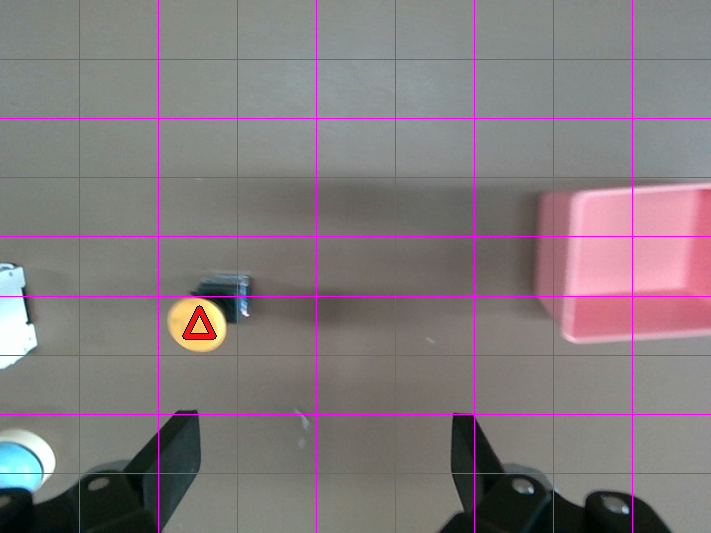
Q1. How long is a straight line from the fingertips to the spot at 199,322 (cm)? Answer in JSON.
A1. {"value_cm": 16.3}

